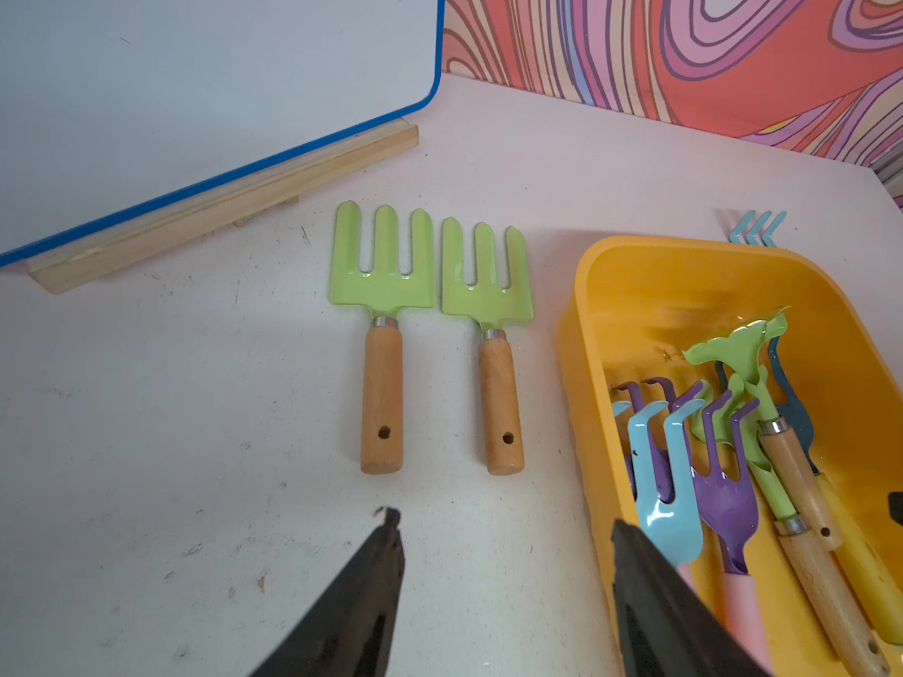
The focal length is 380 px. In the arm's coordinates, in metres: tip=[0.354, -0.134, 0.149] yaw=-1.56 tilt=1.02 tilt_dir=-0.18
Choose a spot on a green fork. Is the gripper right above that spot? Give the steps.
Green fork: pixel (492, 304)
Going straight down, the gripper lands at: (432, 556)
Gap right in the picture ≈ 0.030 m
Gap up in the picture ≈ 0.152 m
Picture right, in the arm's axes = (cos(yaw), sin(yaw)) = (cos(-1.56), sin(-1.56)) = (0.011, -1.000)
Picture up, in the arm's axes = (-sin(yaw), cos(yaw)) = (1.000, 0.011)
Move = gap right · picture right + gap up · picture up = 0.030 · (0.011, -1.000) + 0.152 · (1.000, 0.011) = (0.152, -0.028) m
New position = tip + move = (0.354, -0.134) + (0.152, -0.028) = (0.506, -0.162) m
Distance to move = √(0.152² + (-0.028)²) = 0.155 m
Lined up (within 0.02 m)? 0.155 ≥ 0.02, so no
